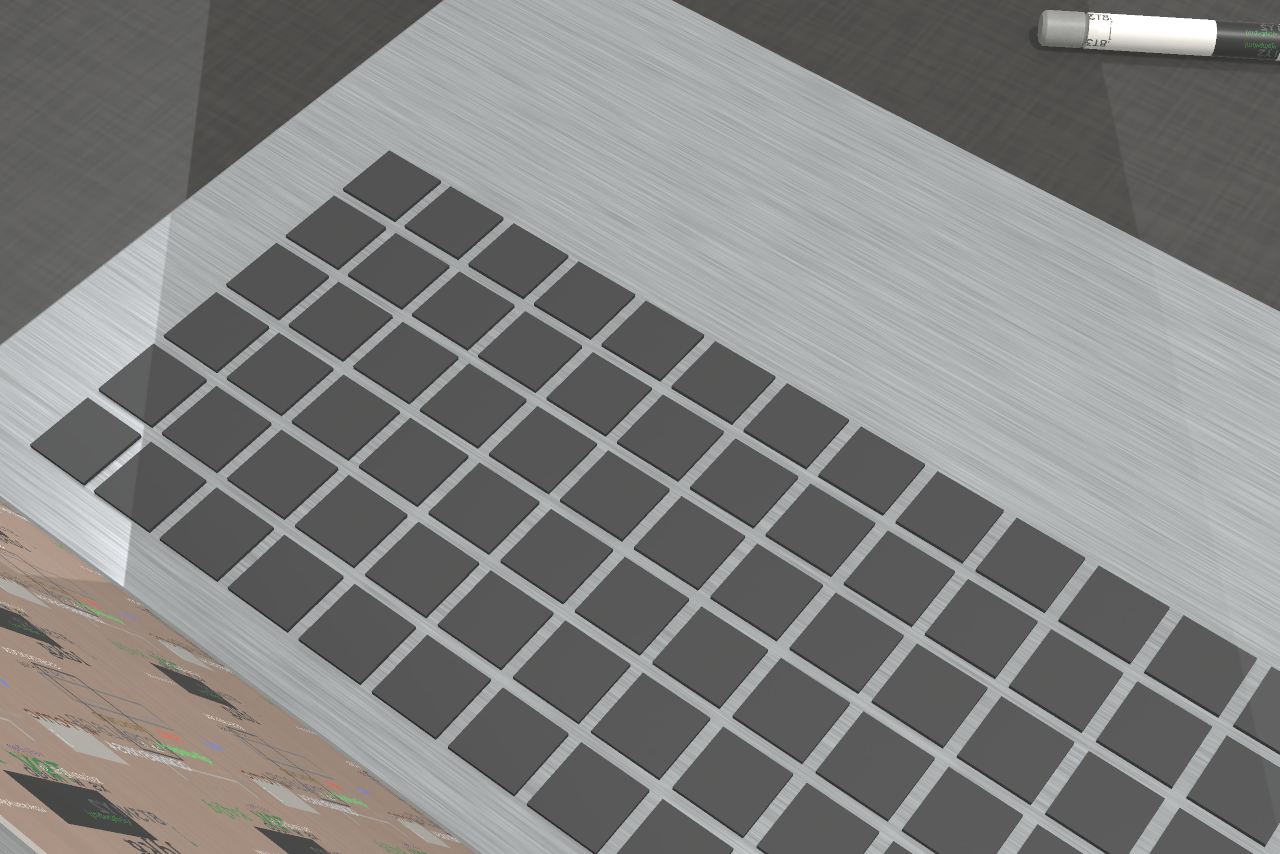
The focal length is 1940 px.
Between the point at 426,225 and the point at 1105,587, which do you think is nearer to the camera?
the point at 1105,587

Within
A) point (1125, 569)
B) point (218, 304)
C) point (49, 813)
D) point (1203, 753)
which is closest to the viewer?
point (49, 813)

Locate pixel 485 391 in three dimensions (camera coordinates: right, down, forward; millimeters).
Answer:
(-33, -8, 413)

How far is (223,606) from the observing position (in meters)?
0.380

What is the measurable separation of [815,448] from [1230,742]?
10.1 cm

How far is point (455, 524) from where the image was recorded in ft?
1.285

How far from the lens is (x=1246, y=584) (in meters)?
0.388

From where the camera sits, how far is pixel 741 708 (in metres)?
0.367

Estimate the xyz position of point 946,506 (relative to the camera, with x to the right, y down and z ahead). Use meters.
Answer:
(0.063, 0.016, 0.397)

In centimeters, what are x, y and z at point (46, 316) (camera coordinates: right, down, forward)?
(-13.0, -2.4, 42.4)

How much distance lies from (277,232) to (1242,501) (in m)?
0.219

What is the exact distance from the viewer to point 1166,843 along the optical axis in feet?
1.154

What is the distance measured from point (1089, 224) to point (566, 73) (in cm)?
13.1

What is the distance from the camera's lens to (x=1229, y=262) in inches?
18.04

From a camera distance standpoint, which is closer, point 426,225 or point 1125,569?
point 1125,569

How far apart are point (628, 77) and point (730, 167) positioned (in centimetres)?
3.9

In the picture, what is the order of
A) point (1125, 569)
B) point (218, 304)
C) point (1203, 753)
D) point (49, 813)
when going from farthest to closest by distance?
point (218, 304) → point (1125, 569) → point (1203, 753) → point (49, 813)

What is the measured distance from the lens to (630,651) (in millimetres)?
375

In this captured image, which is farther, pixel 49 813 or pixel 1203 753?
pixel 1203 753

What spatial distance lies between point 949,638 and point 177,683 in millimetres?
152

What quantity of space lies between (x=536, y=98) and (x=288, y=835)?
26.2 cm

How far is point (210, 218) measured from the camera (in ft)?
1.455

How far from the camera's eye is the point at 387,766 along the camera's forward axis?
35.9 centimetres
